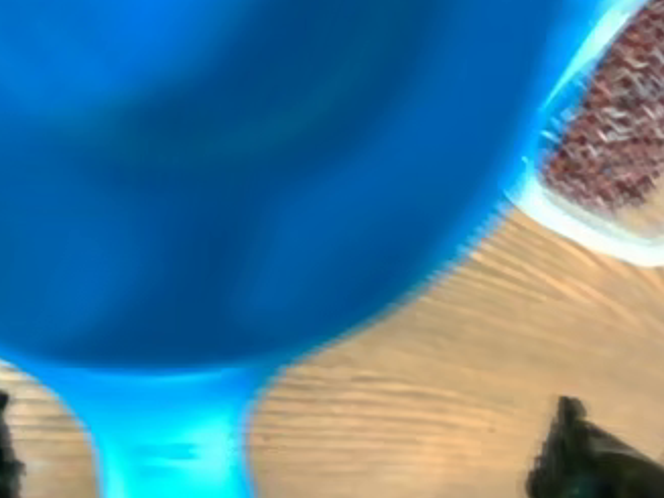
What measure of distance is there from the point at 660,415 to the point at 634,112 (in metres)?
0.457

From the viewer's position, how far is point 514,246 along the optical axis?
15.60 inches

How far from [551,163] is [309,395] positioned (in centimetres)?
19.4

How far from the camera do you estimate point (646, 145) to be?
0.312 m

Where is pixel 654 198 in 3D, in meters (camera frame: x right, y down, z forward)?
(0.162, -0.026, 0.341)

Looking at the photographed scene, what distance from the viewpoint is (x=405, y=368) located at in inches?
16.55

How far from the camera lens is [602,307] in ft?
1.585

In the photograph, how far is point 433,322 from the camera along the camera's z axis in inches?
15.94

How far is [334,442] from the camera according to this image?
17.02 inches

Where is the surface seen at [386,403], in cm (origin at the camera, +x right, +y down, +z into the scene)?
(3.4, 9.9, 43.4)

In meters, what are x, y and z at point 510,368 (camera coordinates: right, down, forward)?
(0.124, 0.084, 0.477)

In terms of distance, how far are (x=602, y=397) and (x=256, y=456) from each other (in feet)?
1.042

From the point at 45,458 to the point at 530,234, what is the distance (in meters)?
0.293

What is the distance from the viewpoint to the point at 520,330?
0.454 metres

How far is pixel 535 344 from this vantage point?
0.472 m

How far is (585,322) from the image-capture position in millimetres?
485
